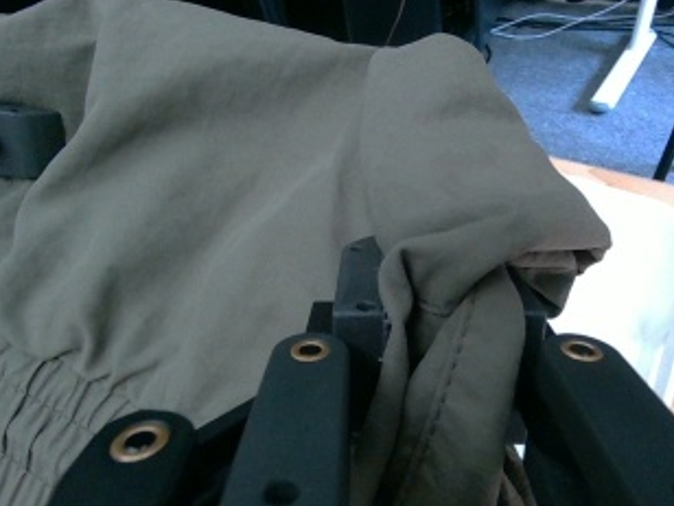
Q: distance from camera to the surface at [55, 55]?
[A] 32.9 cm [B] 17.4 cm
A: [B] 17.4 cm
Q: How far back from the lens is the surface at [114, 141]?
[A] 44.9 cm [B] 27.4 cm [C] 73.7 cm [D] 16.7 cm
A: [D] 16.7 cm
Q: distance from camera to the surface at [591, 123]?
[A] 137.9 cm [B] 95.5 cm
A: [A] 137.9 cm
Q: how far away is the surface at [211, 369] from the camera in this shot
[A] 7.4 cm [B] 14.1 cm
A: [B] 14.1 cm
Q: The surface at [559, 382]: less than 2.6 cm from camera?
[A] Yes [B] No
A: [B] No
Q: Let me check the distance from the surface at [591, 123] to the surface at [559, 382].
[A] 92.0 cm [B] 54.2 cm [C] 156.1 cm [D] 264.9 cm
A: [C] 156.1 cm
